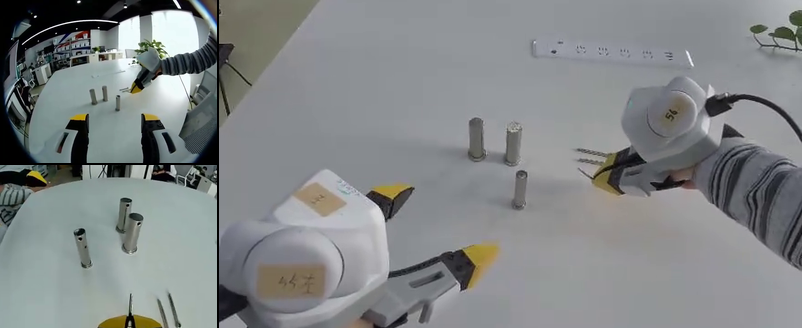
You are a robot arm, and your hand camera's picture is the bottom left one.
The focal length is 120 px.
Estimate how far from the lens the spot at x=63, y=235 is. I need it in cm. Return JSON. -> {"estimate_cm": 22.3}
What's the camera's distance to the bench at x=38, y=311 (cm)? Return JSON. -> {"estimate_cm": 12.6}
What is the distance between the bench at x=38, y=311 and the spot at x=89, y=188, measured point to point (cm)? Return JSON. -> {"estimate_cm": 38.5}
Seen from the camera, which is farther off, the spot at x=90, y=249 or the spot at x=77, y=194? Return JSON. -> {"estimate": "spot at x=77, y=194"}
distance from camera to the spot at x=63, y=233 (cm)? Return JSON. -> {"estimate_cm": 22.6}
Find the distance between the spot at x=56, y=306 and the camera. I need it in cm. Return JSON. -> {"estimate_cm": 13.3}
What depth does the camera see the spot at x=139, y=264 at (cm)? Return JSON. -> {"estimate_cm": 17.9}
